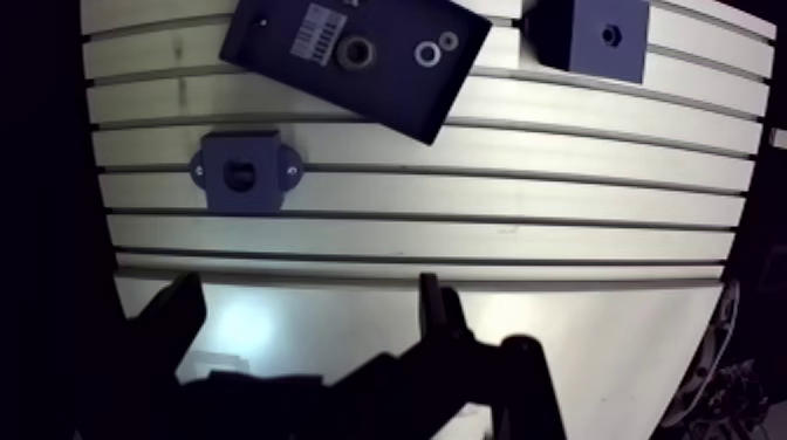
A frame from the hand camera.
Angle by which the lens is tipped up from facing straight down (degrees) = 22
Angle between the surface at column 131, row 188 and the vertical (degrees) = 90
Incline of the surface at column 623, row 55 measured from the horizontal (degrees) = 1
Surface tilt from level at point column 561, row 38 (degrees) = 82
